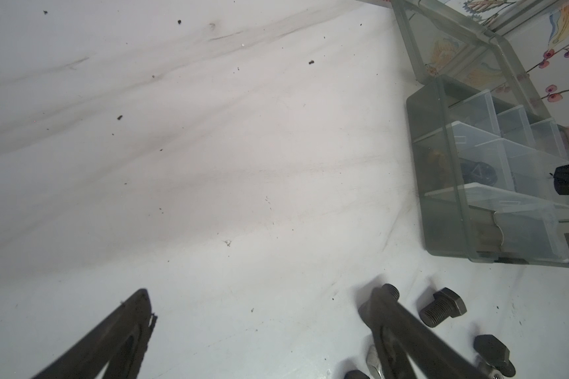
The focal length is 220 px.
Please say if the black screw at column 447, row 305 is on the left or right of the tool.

right

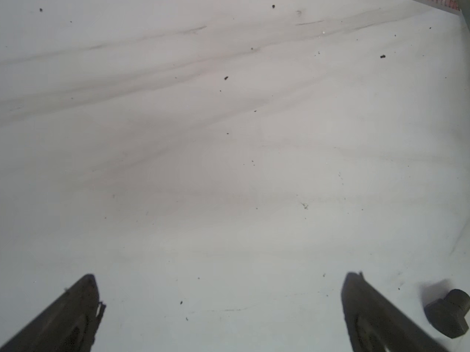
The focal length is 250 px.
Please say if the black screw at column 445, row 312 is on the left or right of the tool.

right

